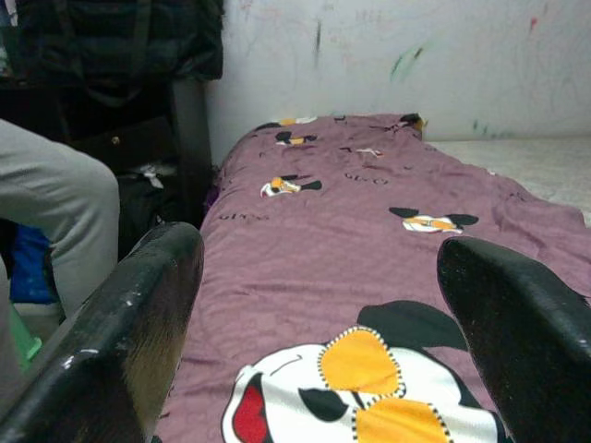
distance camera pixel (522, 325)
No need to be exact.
7 cm.
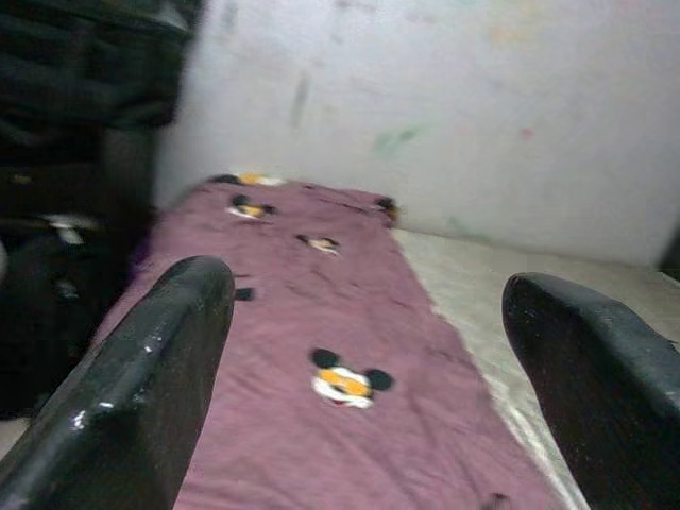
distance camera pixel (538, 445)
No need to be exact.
68 cm.
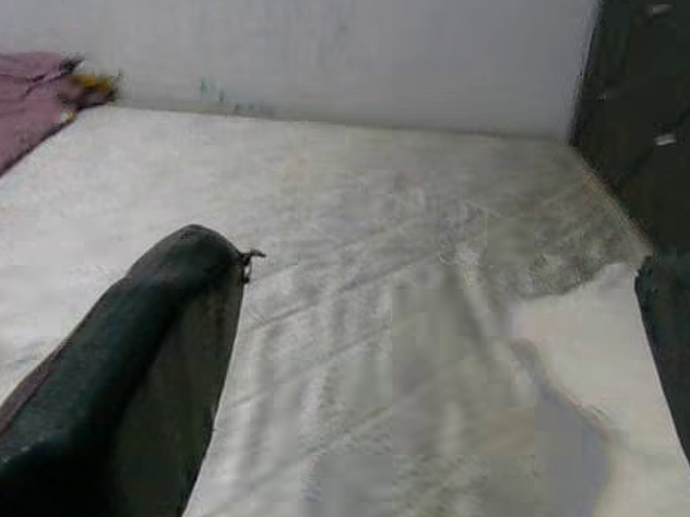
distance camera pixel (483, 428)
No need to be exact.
64 cm.
